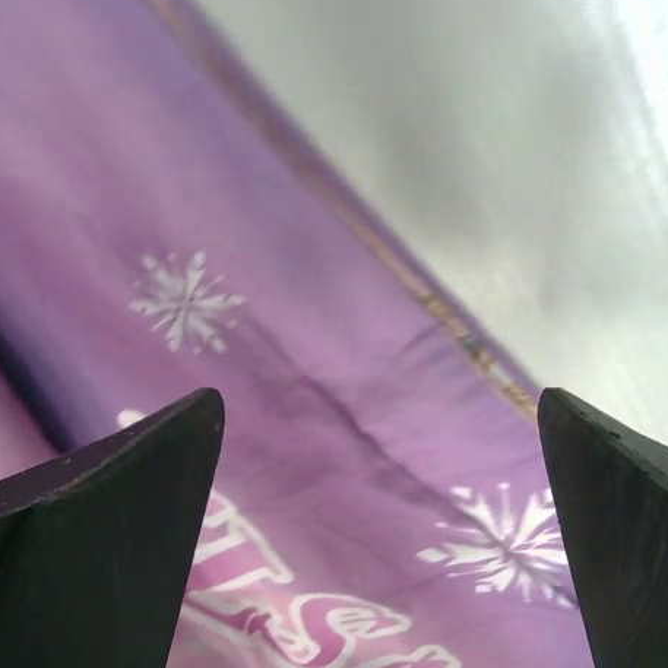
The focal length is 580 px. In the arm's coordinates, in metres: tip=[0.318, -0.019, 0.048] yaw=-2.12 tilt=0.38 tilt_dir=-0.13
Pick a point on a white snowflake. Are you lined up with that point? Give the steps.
White snowflake: pixel (193, 313)
Where the gripper would land: (397, 333)
Gap right in the picture ≈ -0.065 m
Gap up in the picture ≈ 0.003 m
Picture right, in the arm's axes = (cos(yaw), sin(yaw)) = (cos(-2.12), sin(-2.12)) = (-0.522, -0.853)
Picture up, in the arm's axes = (-sin(yaw), cos(yaw)) = (0.853, -0.522)
Move = gap right * picture right + gap up * picture up = -0.065 * (-0.522, -0.853) + 0.003 * (0.853, -0.522) = (0.036, 0.054) m
Target = tip + move = (0.318, -0.019) + (0.036, 0.054) = (0.354, 0.035) m
Length of the move = sqrt(0.036^2 + 0.054^2) = 0.065 m
Lined up (within 0.02 m)? 0.065 >= 0.02, so no
